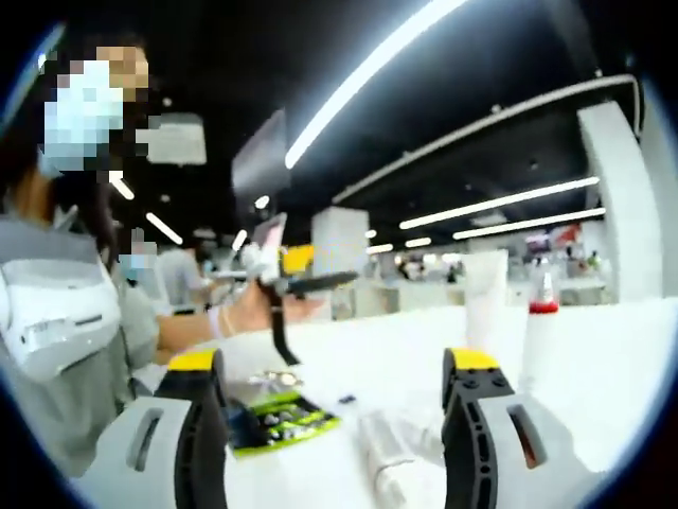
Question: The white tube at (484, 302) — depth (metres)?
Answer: Approx. 0.211m.

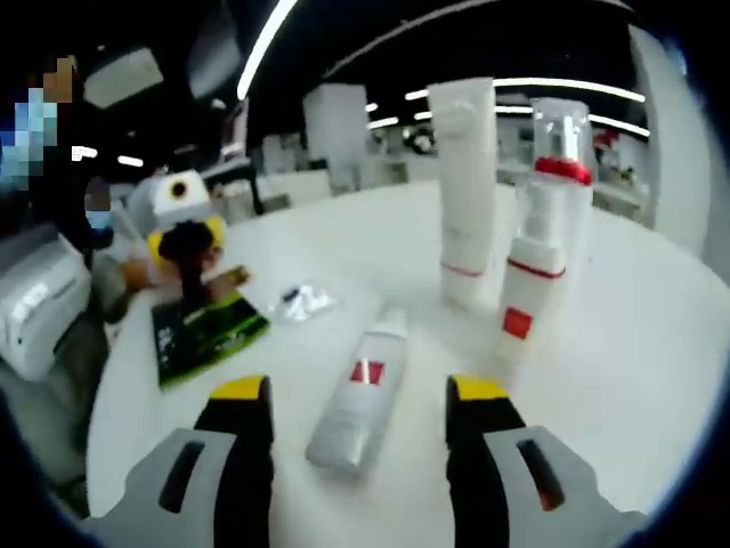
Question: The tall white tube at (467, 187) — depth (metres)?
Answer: Approx. 0.155m.

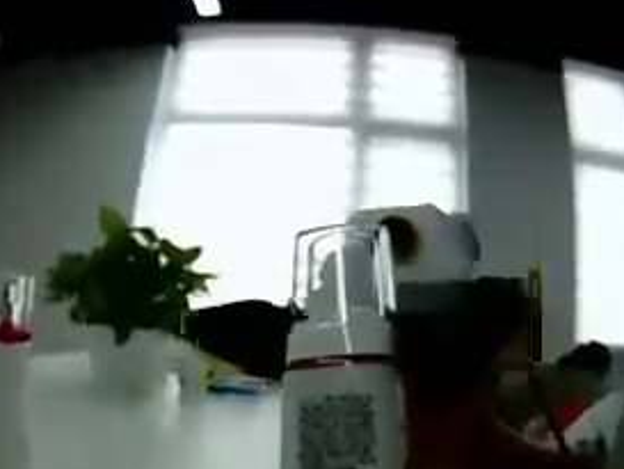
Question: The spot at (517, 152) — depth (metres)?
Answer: Approx. 2.534m.

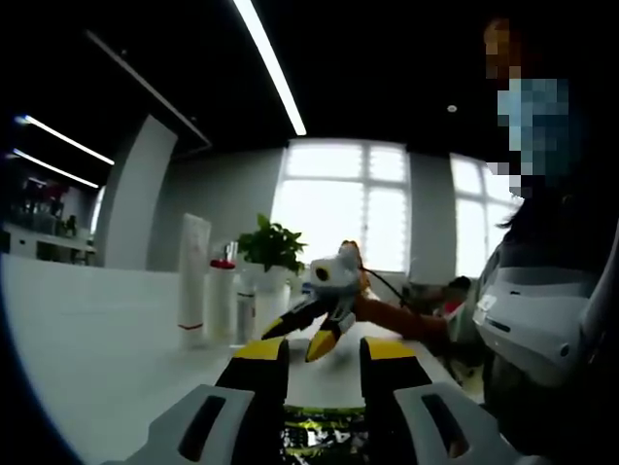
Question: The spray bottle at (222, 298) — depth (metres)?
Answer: Approx. 0.310m.

